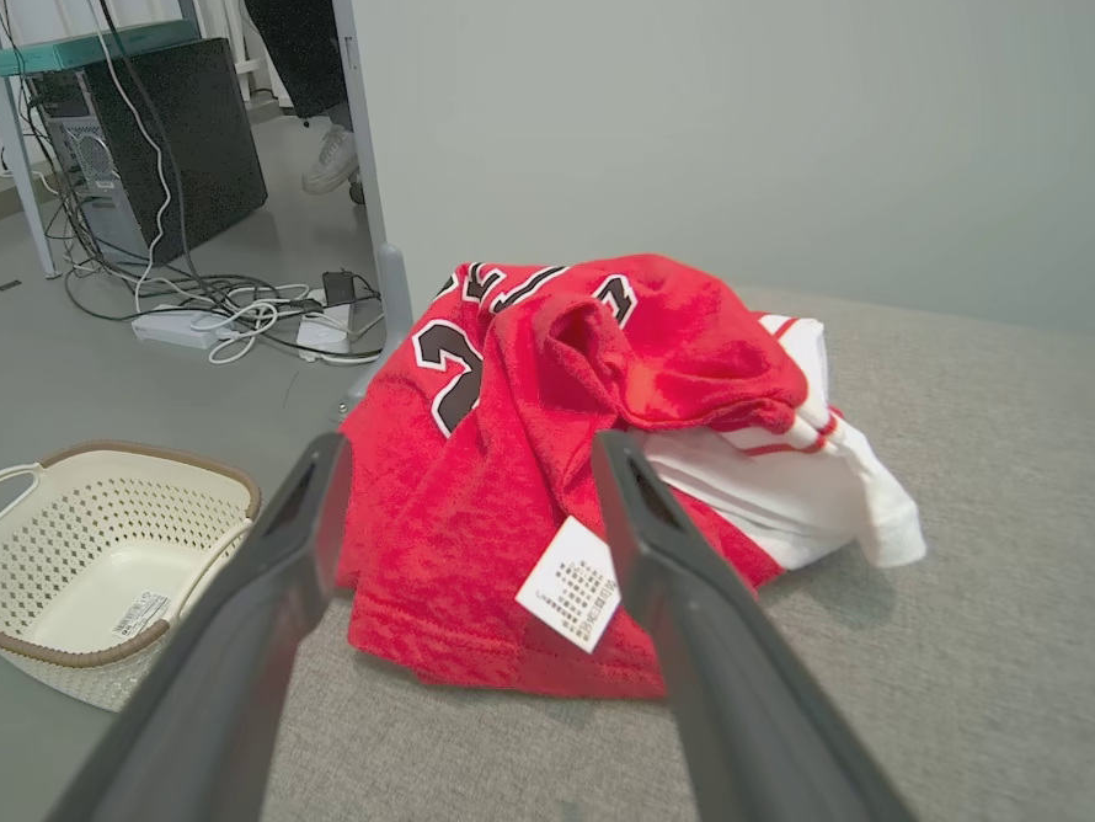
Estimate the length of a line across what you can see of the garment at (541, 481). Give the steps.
Physical span ≈ 18.4 cm
Opposite edges: (440, 681), (657, 256)
Apparent span = sqrt((657 - 440)^2 + (681 - 256)^2) = 477 px
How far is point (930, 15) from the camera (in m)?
0.50
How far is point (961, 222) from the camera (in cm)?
57.3
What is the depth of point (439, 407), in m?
0.23
